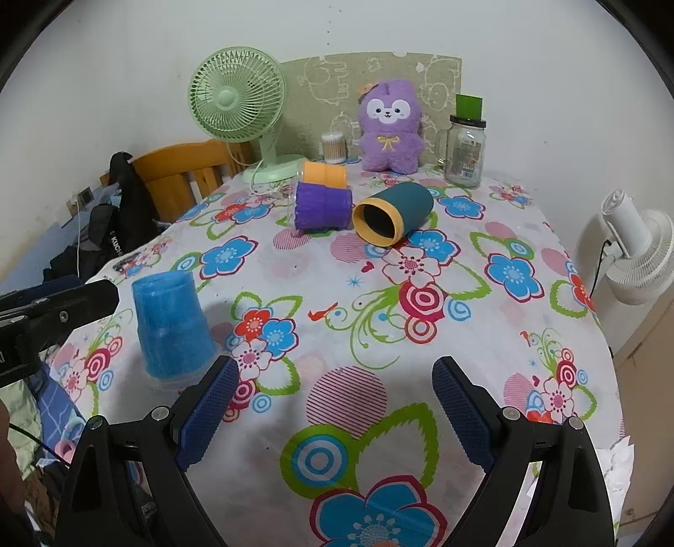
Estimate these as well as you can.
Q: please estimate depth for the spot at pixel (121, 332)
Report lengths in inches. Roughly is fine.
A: Around 10 inches.
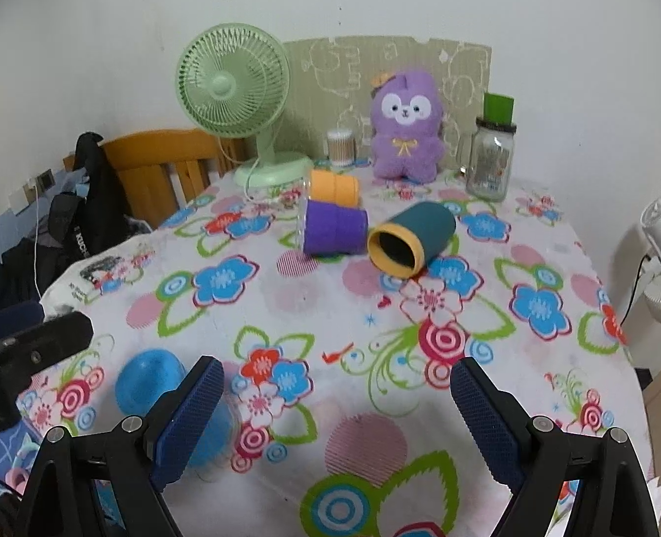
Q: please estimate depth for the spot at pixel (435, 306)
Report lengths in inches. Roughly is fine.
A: Around 12 inches.
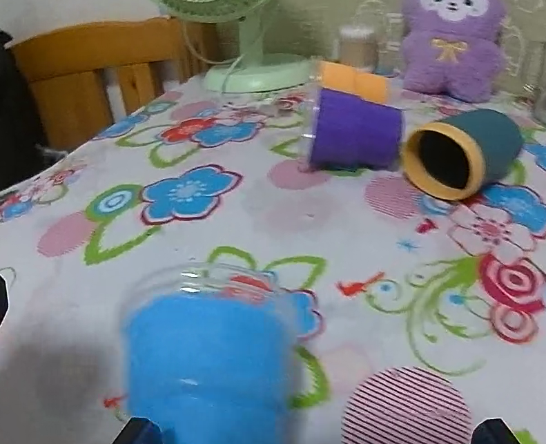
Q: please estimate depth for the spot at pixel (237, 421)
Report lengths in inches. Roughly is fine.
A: Around 5 inches.
